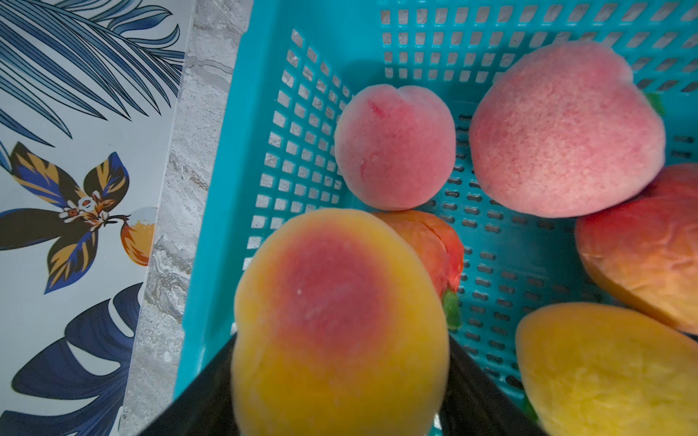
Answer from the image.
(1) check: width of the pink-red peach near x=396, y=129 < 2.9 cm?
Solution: nope
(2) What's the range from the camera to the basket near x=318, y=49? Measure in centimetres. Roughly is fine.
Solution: approximately 15 cm
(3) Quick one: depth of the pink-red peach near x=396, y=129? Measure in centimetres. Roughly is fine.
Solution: approximately 12 cm
